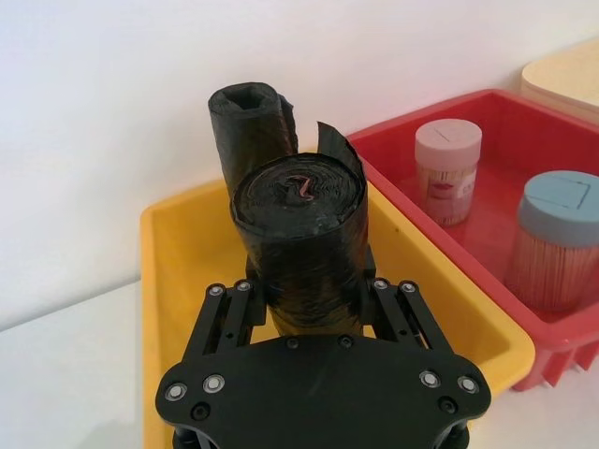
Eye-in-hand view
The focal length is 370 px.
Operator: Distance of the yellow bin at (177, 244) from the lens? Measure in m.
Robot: about 0.342 m
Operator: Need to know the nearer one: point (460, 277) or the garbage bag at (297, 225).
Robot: the garbage bag at (297, 225)
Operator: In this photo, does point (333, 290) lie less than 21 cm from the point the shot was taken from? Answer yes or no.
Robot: yes
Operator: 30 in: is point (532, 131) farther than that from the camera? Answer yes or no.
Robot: no
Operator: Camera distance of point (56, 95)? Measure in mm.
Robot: about 253 mm
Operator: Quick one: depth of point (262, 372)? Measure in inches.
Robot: about 4.4 in
